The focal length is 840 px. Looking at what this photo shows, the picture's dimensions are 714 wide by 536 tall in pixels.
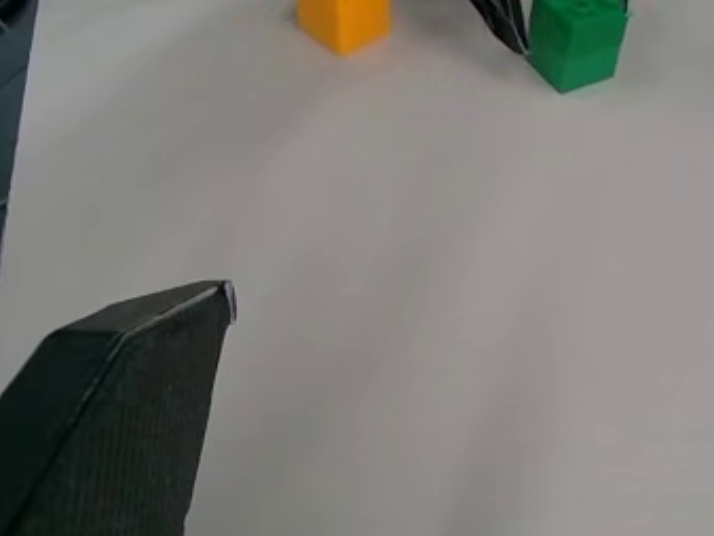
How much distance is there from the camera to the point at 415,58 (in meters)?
0.37

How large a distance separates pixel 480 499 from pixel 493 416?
27 millimetres

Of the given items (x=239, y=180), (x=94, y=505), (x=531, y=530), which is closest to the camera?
(x=94, y=505)

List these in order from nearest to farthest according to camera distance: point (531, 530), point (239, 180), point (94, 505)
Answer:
1. point (94, 505)
2. point (531, 530)
3. point (239, 180)

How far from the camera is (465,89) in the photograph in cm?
35.4

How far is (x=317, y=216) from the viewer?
30.7 cm

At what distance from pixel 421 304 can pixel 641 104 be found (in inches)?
6.02

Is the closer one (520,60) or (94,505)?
(94,505)

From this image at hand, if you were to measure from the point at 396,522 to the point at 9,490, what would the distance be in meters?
0.19

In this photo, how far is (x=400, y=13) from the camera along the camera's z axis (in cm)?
38.6

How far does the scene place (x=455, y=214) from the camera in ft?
1.01

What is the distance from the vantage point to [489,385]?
0.26m

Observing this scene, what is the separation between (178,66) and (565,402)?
0.22 metres

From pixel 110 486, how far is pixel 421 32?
1.100 ft

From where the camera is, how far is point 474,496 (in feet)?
0.78

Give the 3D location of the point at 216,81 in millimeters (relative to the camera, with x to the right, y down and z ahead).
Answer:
(-58, -78, 359)

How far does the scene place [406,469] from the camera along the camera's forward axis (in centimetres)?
24.4

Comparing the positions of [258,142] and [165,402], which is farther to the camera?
[258,142]

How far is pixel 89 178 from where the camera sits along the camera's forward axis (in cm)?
32.0

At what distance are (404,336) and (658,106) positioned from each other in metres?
0.17

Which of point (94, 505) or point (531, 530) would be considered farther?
point (531, 530)

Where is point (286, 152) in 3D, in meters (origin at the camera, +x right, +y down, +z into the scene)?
(-0.026, -0.045, 0.330)

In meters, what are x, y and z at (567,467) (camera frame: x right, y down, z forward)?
(0.062, 0.059, 0.242)
